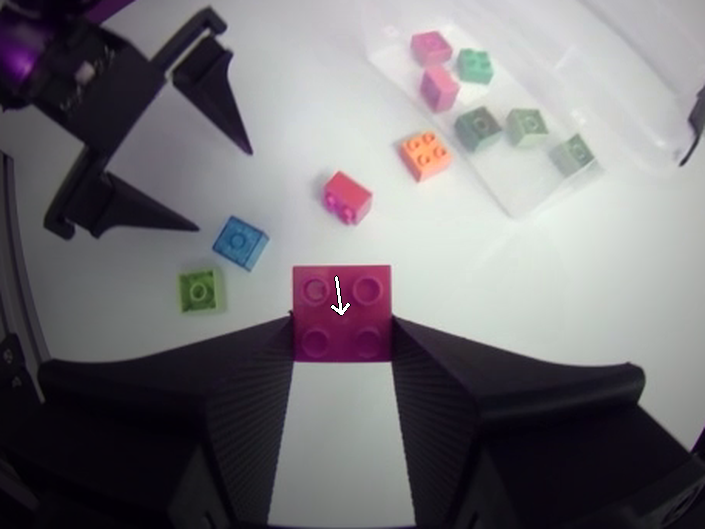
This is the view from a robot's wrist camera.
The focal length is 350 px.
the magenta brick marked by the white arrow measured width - 3 centimetres
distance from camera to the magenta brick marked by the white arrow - 10 centimetres
